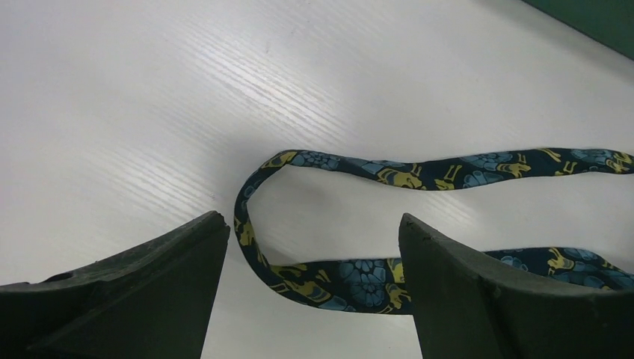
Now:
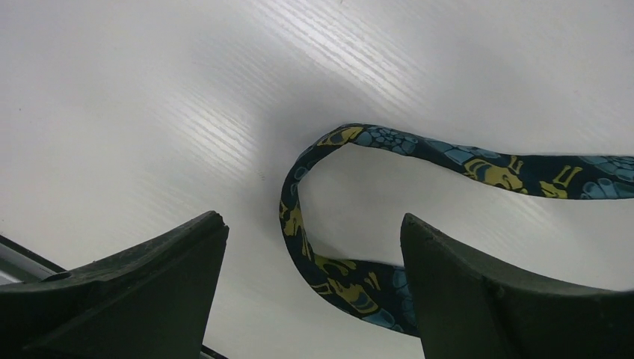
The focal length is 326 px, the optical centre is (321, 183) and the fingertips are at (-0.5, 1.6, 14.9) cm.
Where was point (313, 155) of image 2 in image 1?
[259, 176]
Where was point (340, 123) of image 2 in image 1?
[278, 150]
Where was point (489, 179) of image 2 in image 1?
[397, 182]
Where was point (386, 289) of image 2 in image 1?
[335, 280]
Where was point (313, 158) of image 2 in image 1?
[259, 179]
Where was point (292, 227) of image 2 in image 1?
[247, 239]
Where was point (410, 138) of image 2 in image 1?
[333, 157]
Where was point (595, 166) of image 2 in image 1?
[470, 163]
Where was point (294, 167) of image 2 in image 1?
[243, 187]
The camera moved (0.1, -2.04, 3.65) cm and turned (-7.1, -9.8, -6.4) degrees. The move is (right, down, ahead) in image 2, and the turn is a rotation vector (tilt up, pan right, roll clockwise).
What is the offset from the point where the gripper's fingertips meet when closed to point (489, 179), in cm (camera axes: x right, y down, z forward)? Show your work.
Same point in image 1: (397, 182)
Lens distortion: small
Corrected for the turn = (397, 182) rotated by (7.1, 9.8, 6.4) degrees = (461, 152)
Shift in x = 461 - 489 = -28 px
Pixels from centre = 461 - 321 = 140 px
Depth = (focal length · move right - pixels from centre · move ahead) / shift = (326 · 0.1 - 140 · 3.65) / (-28) = (32.6 - 511) / (-28) = -478.4 / (-28) = 17.1 cm
Right of the camera = (x - centre x) · depth / focal length = (489 - 321) · 17.1 / 326 = 8.8 cm
Down from the camera = (y - centre y) · depth / focal length = (179 - 183) · 17.1 / 326 = -0.2 cm
Offset = (right, down, depth) - fingertips = (8.8, -0.2, 17.1) - (-0.5, 1.6, 14.9) = (9.3, -1.8, 2.2) cm
Between the fingers? no
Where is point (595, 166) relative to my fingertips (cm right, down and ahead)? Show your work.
Same point in image 1: (470, 163)
Lens distortion: small
Corrected for the turn = (470, 163) rotated by (7.1, 9.8, 6.4) degrees = (550, 140)
Shift in x = 550 - 595 = -45 px
Pixels from centre = 550 - 321 = 229 px
Depth = (focal length · move right - pixels from centre · move ahead) / shift = (326 · 0.1 - 229 · 3.65) / (-45) = (32.6 - 835.85) / (-45) = -803.25 / (-45) = 17.9 cm
Right of the camera ≈ 15.3 cm
Down from the camera ≈ -0.9 cm
Offset = (right, down, depth) - fingertips = (15.3, -0.9, 17.9) - (-0.5, 1.6, 14.9) = (15.8, -2.5, 3.0) cm
Between the fingers? no
